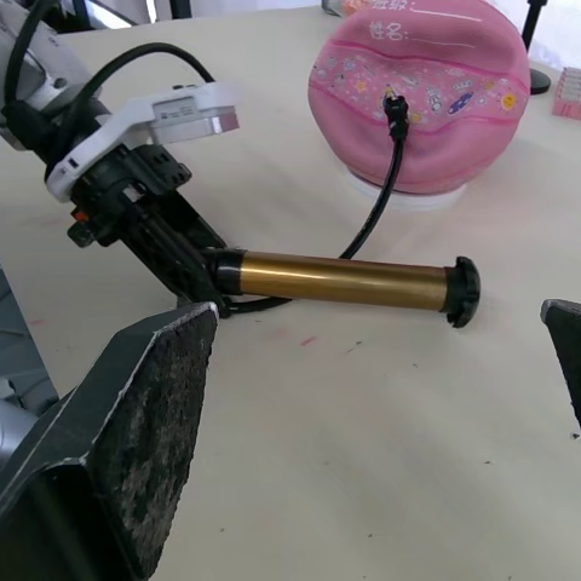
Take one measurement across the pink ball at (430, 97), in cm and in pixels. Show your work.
True span ~ 16.9 cm
Edge pixels: (309, 97), (527, 97)
Span in pixels = 527 - 309 = 218 px
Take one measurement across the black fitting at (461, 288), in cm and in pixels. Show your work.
True span ~ 4.6 cm
Edge pixels: (458, 327), (464, 256)
Span in pixels = sqrt((464 - 458)**2 + (327 - 256)**2) = 71 px
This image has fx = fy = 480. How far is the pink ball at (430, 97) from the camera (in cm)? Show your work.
Distance = focal length * true span / span in pixels = 480 * 16.9 / 218 = 37.2 cm
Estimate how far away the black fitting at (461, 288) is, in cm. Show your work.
Distance = focal length * true span / span in pixels = 480 * 4.6 / 71 = 31.1 cm
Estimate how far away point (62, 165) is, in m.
0.243
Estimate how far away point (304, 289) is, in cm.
29.4
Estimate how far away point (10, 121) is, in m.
0.247
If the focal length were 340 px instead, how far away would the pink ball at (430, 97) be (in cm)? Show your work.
Distance = focal length * true span / span in pixels = 340 * 16.9 / 218 = 26.4 cm
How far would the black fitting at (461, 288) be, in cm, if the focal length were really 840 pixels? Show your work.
Distance = focal length * true span / span in pixels = 840 * 4.6 / 71 = 54.4 cm
